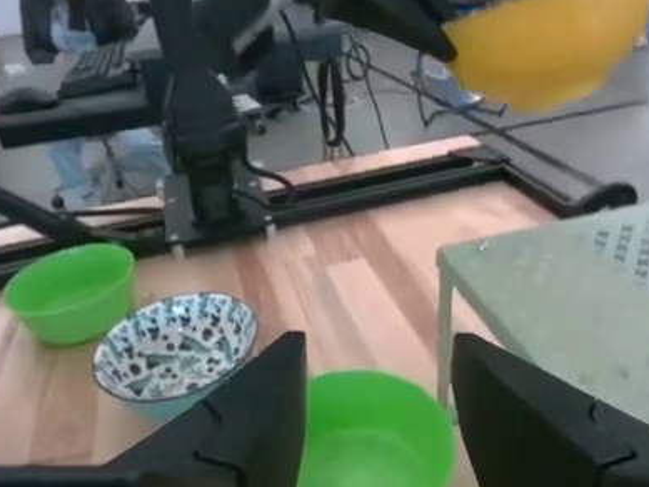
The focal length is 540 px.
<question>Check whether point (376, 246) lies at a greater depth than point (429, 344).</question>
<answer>yes</answer>
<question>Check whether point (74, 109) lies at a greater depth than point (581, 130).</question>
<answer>no</answer>
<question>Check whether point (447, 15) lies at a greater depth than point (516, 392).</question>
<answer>yes</answer>
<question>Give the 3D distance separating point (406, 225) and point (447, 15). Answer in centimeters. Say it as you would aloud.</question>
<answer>thirty-six centimetres</answer>
